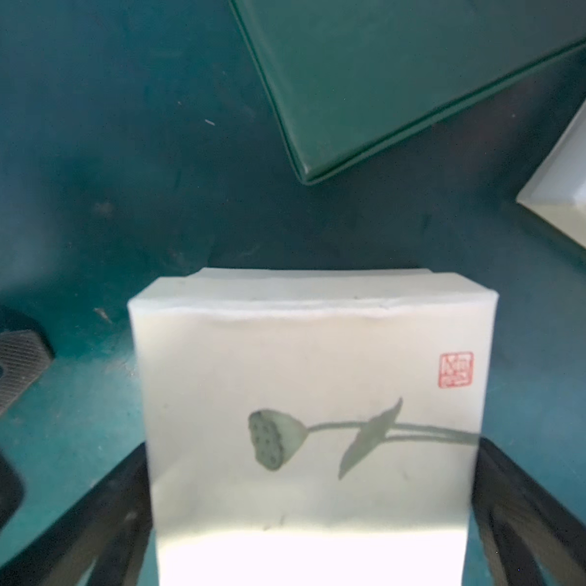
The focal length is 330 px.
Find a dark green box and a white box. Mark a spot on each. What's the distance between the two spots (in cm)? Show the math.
Dark green box: pixel (396, 75), depth ≈ 8.1 cm
White box: pixel (310, 417), depth ≈ 8.0 cm
Gap across the image ≈ 8.1 cm
Depth gap = 8.1 - 8.0 = 0.1 cm
Distance = √(gap across the image² + depth gap²) = √(8.1² + 0.1²) = 8.1 cm
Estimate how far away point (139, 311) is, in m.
0.075
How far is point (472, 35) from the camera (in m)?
0.078
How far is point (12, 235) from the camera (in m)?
0.128
